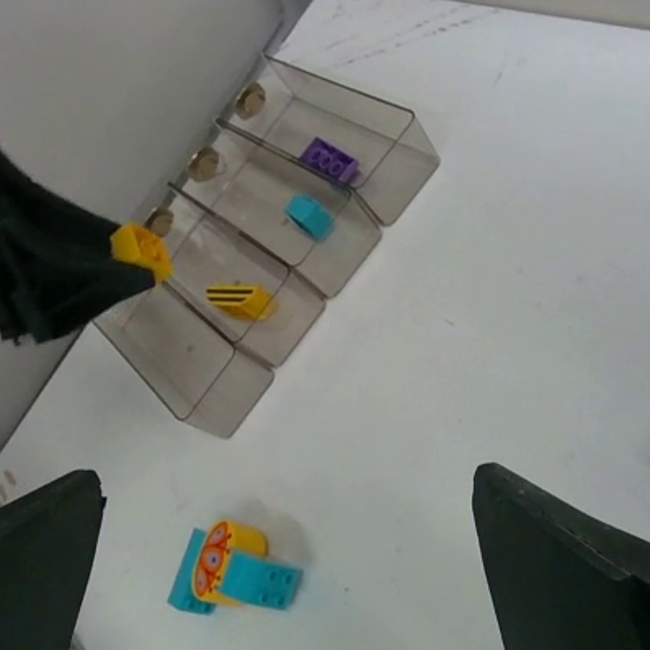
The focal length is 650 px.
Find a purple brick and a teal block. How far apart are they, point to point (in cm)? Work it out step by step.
Purple brick: pixel (322, 155), depth: about 59.9 cm
Teal block: pixel (252, 580), depth: about 45.6 cm
Offset in the image plane: about 35.8 cm
Depth offset = 59.9 - 45.6 = 14.3 cm
Distance = sqrt(offset in the image plane^2 + depth offset^2) = sqrt(35.8^2 + 14.3^2) = 38.6 cm
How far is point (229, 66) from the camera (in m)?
0.815
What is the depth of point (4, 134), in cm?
67.4
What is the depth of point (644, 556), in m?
0.089
